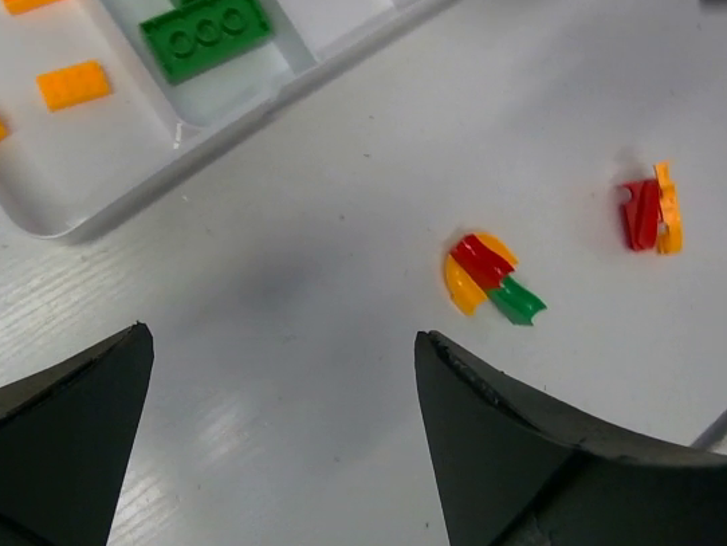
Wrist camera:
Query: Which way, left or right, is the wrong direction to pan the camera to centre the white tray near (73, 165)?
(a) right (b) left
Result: a
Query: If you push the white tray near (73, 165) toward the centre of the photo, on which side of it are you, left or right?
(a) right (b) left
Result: b
